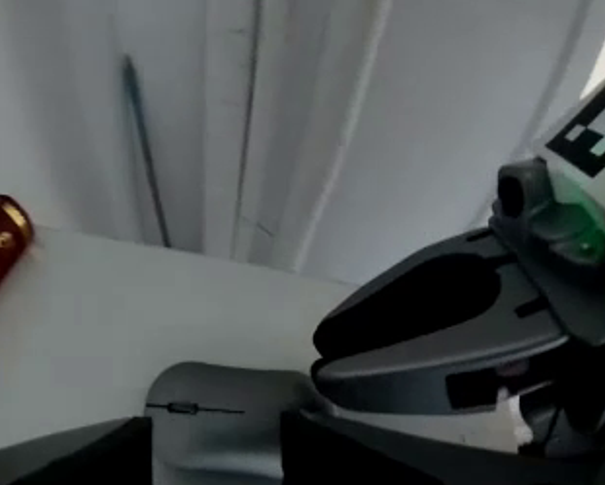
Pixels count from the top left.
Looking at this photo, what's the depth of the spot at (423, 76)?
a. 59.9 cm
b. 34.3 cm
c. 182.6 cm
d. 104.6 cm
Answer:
a
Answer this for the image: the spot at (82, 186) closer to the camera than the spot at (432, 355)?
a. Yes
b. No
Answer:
b
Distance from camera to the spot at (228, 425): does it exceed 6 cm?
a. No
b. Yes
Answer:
b
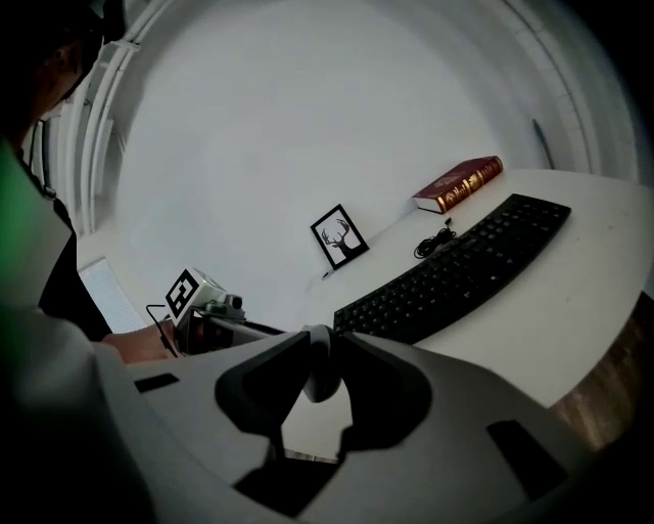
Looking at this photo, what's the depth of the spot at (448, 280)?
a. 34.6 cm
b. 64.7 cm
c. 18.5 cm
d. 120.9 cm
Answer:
c
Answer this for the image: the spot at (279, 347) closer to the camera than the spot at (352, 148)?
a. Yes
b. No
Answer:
a
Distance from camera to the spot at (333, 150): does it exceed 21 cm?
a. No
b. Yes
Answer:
b
